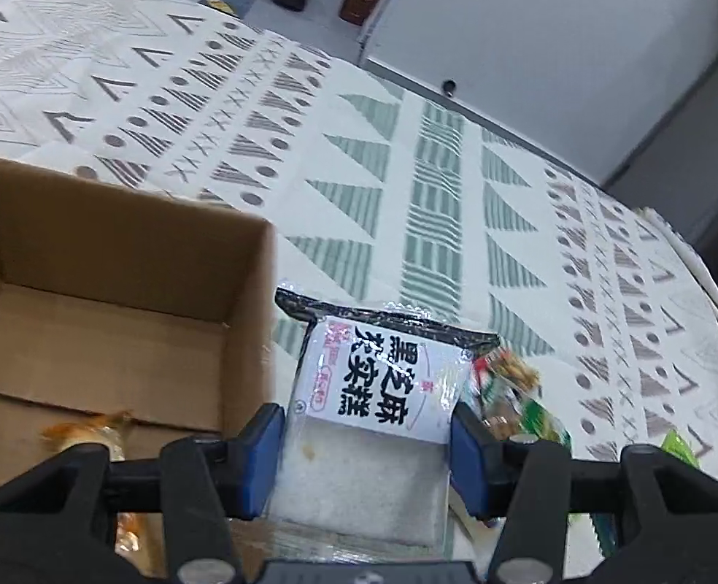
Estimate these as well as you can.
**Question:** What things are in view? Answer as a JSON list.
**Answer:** ["cardboard box", "packaged white food with a black and white wrapper", "patterned cloth", "colorful snack packets", "black and blue gripper"]

**Question:** From the camera's point of view, is the open cardboard box at [79, 265] or the surface at [39, 178] farther away?
**Answer:** open cardboard box at [79, 265]

**Question:** Compute the depth of the patterned bedspread at [152, 89] in camera coordinates. In millimeters, please. Just the number.
**Answer:** 462

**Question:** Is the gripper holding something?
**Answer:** Yes, it is holding a wrapped package between its blue fingertips.

**Question:** distance from camera to the surface at [35, 247]? In millimeters, please. Just the number.
**Answer:** 250

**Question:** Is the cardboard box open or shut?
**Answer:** The cardboard box is open.

